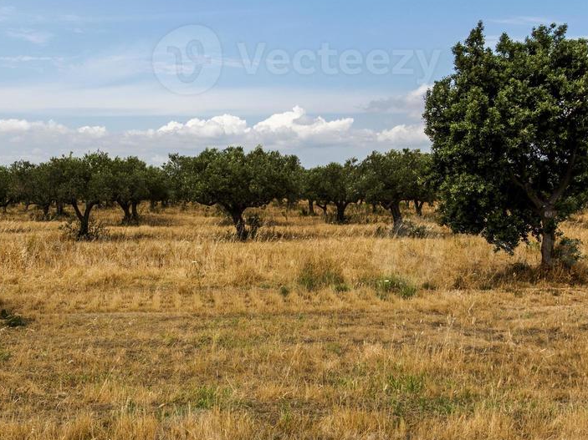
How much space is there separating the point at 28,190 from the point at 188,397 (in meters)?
38.2

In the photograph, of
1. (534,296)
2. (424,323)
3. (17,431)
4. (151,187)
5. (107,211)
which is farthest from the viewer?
(107,211)

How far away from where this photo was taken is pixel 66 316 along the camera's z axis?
11.7 m

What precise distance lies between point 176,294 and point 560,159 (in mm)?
9166

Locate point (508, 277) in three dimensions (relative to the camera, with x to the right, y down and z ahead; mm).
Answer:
(5088, 1424, 15974)

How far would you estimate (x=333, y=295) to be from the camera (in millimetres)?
13758

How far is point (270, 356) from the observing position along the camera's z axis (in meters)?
8.88

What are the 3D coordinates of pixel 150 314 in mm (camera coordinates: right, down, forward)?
(-2764, 1819, 12193)

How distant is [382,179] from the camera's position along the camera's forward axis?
39.7m

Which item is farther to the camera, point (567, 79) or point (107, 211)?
point (107, 211)

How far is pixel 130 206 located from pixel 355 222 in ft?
57.6

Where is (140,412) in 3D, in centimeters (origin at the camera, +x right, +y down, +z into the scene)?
(-157, 197, 642)

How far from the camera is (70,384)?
7.55m

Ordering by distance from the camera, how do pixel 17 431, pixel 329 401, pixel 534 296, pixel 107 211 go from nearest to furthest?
pixel 17 431 < pixel 329 401 < pixel 534 296 < pixel 107 211

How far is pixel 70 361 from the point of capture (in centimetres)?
856

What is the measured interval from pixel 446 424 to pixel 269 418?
67.1 inches

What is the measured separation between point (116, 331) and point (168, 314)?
167cm

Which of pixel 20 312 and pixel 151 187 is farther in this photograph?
pixel 151 187

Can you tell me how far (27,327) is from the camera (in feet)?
35.0

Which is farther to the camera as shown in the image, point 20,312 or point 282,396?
point 20,312

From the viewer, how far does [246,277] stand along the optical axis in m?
15.4

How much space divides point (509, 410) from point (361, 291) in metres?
7.53

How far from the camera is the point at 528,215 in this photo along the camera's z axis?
1615 centimetres
